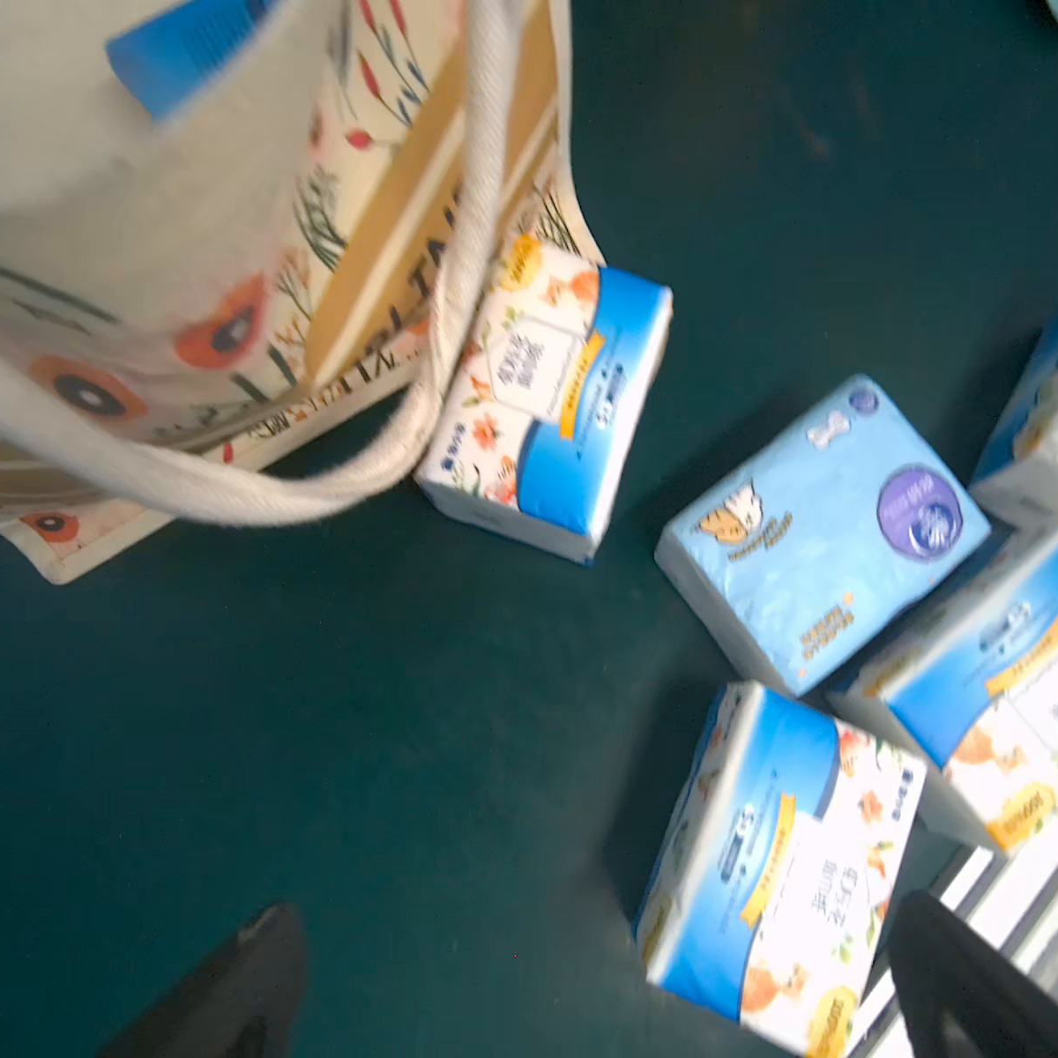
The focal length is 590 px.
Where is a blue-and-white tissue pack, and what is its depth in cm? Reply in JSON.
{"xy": [841, 523], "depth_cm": 29.1}
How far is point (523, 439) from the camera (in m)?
0.28
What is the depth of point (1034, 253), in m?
0.39
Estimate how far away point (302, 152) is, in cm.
15.8
